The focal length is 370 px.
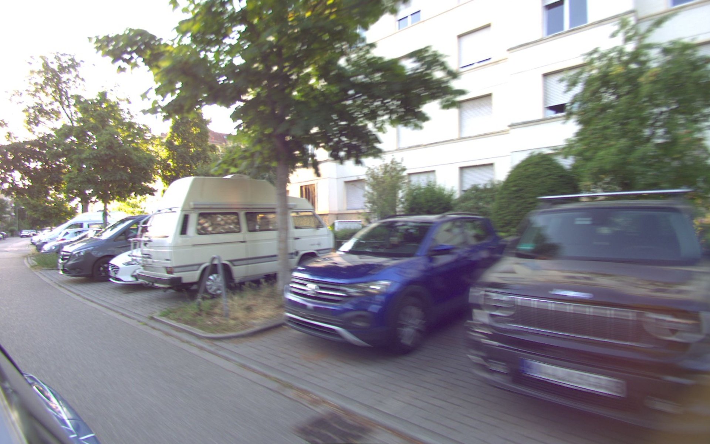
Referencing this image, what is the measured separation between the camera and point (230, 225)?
25.8 feet

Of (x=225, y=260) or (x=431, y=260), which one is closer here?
(x=431, y=260)

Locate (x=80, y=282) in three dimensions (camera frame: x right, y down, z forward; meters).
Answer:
(-7.69, 1.71, 10.53)

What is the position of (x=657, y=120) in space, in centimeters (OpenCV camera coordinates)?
(782, -247, 936)

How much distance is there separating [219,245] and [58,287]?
5.91 m

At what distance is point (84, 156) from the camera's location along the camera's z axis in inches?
543

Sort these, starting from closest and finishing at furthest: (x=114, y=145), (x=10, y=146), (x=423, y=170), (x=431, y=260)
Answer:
(x=431, y=260) → (x=114, y=145) → (x=423, y=170) → (x=10, y=146)

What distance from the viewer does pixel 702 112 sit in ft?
30.2

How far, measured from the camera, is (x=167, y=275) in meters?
6.98

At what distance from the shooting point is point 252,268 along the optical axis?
7.99 m

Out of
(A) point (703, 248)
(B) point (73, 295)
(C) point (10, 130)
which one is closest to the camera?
(A) point (703, 248)

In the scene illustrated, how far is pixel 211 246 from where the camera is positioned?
733 centimetres

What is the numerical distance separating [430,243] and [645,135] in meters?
7.80

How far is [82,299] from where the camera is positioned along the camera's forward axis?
26.4 ft

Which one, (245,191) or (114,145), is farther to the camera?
(114,145)

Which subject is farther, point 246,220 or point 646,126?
point 646,126

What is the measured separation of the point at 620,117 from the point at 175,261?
10543 mm

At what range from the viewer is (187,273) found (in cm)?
698

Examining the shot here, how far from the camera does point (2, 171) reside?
2081cm

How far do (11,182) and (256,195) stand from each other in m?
20.7

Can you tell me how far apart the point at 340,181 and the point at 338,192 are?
0.67 m

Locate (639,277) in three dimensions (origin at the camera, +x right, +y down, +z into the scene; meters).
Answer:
(1.96, 0.37, 2.49)

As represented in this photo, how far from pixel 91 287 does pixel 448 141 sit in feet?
48.4
